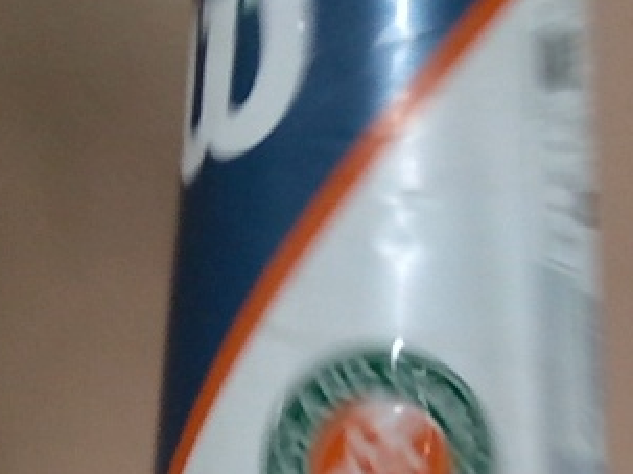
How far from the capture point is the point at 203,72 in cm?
12.1

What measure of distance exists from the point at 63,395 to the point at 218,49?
200 mm

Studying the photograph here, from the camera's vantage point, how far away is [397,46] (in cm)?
10.7

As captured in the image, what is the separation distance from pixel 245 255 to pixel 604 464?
22.2 cm

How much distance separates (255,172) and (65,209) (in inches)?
7.84

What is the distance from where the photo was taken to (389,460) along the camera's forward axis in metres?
0.10

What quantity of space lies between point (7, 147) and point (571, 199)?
0.23 m

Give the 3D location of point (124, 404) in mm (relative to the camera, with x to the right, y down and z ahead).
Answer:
(-65, 57, 286)

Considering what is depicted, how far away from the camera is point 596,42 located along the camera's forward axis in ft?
0.98

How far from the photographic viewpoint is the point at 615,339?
0.29 meters

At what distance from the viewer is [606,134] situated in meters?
0.29

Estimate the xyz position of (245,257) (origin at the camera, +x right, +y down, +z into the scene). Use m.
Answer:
(-0.009, 0.003, 0.109)

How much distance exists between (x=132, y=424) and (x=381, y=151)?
0.21 metres

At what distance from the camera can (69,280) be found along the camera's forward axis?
0.29 m

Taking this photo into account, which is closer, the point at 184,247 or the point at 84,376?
the point at 184,247

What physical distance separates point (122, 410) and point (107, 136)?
95 mm

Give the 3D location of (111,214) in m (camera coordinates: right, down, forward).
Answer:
(-0.069, -0.008, 0.293)

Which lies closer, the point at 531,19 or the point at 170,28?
the point at 531,19

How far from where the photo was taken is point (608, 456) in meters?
0.28

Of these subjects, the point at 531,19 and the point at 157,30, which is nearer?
the point at 531,19

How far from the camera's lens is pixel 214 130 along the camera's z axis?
116mm
